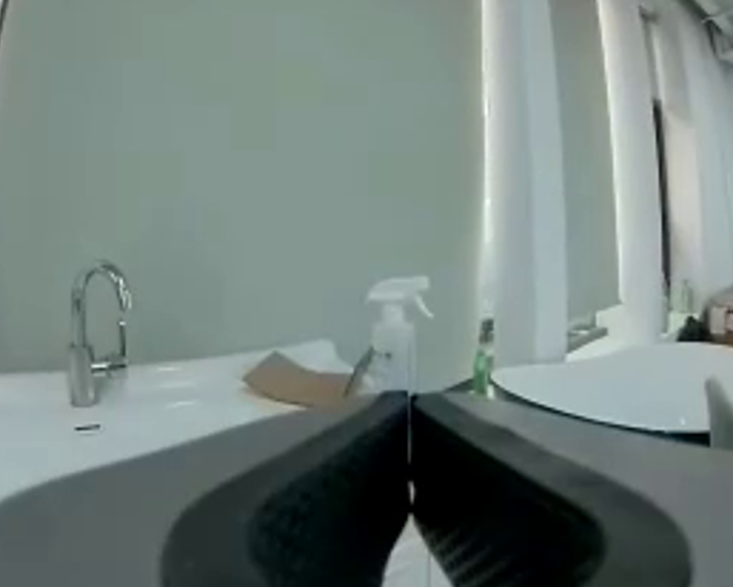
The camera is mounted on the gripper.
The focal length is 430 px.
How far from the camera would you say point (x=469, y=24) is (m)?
About 1.33 m
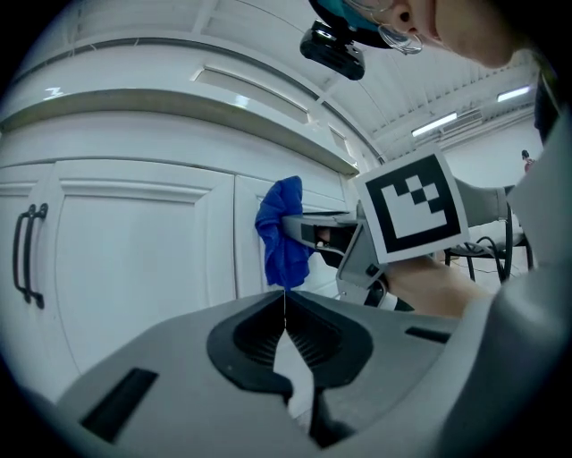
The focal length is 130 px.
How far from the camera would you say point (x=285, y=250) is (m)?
About 0.17 m
